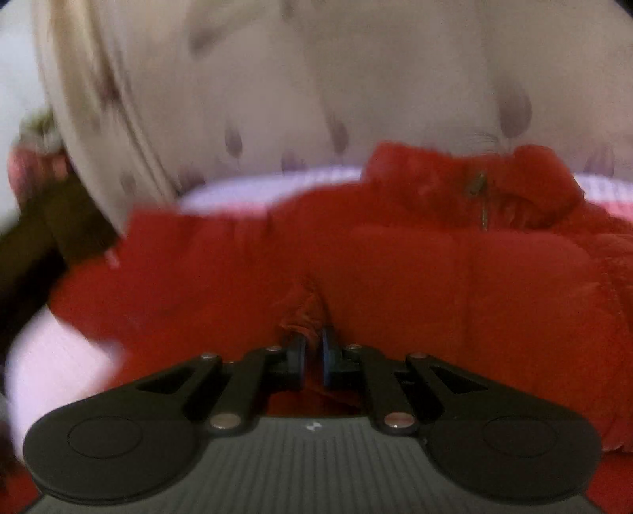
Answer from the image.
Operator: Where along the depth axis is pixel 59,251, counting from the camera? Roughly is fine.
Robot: 29 inches.
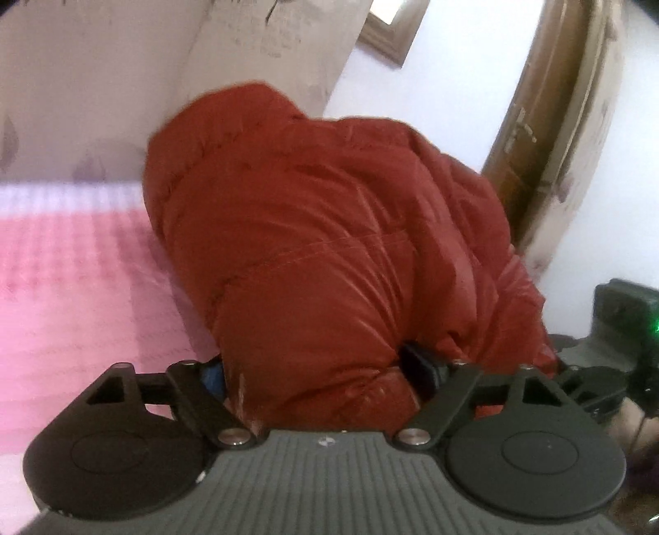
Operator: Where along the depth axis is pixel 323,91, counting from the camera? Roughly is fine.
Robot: 17 inches.
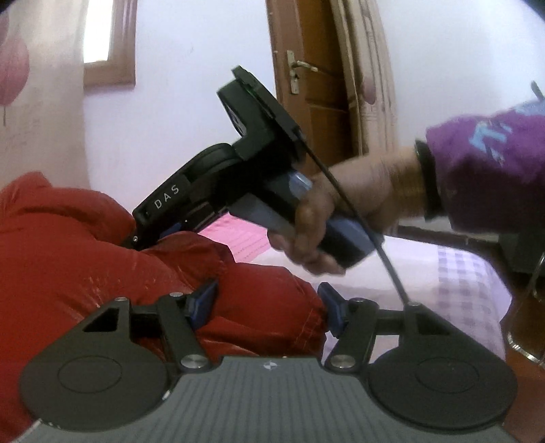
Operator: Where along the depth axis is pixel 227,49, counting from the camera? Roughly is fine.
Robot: 23 inches.
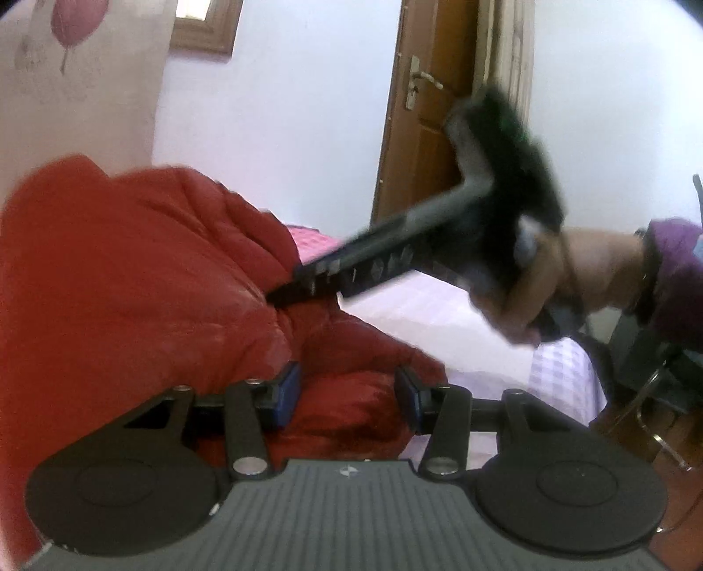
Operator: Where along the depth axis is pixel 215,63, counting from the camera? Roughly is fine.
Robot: 17 inches.
